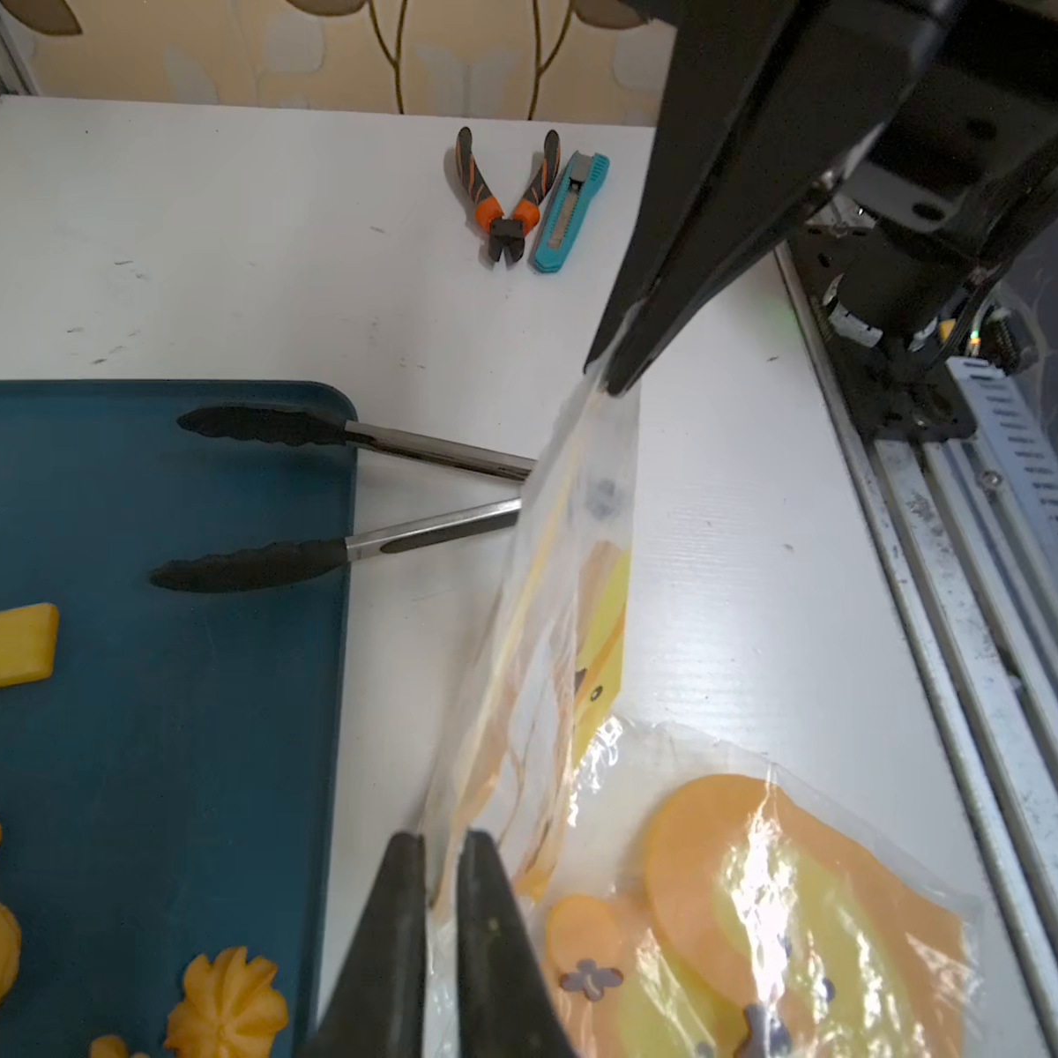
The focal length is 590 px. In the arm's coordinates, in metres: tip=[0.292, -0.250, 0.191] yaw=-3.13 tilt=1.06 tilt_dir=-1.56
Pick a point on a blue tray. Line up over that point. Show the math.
Blue tray: pixel (148, 769)
Where the gripper would land: (447, 910)
Error right in the image ≈ -0.131 m
Error up in the image ≈ 0.051 m
Image right, in the arm's axes = (cos(yaw), sin(yaw)) = (cos(-3.13), sin(-3.13)) = (-1.000, -0.012)
Image up, in the arm's axes = (-sin(yaw), cos(yaw)) = (0.012, -1.000)
Move = error right × image right + error up × image up = -0.131 × (-1.000, -0.012) + 0.051 × (0.012, -1.000) = (0.132, -0.049) m
Target = tip + move = (0.292, -0.250) + (0.132, -0.049) = (0.424, -0.299) m
Length of the move = √(0.132² + (-0.049)²) = 0.141 m
Lined up before moving (within 0.02 m)? 0.141 ≥ 0.02, so no
